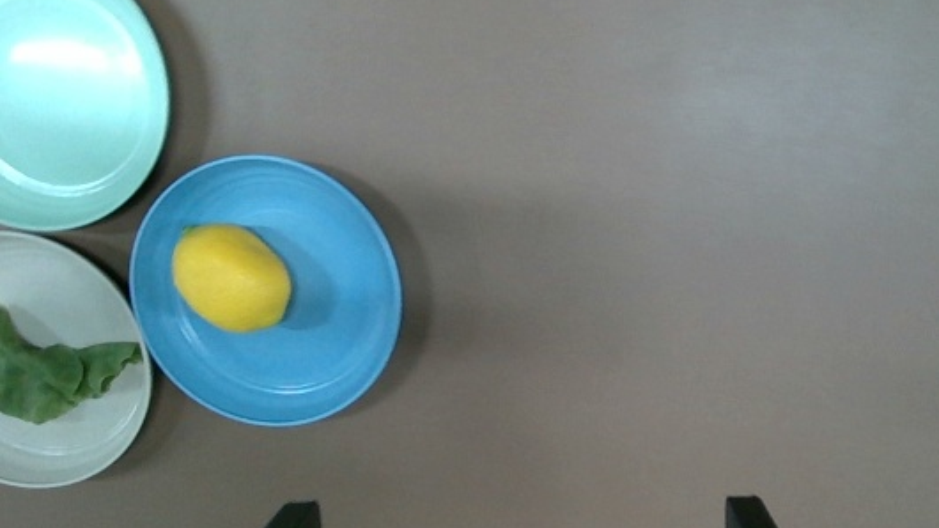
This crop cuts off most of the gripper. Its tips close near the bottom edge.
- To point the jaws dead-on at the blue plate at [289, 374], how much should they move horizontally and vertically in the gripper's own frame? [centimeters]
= left by 19.4, then down by 6.5
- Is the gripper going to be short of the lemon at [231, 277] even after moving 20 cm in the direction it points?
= Yep
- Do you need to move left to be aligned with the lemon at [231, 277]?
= Yep
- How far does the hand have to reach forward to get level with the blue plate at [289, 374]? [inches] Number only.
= 13.2
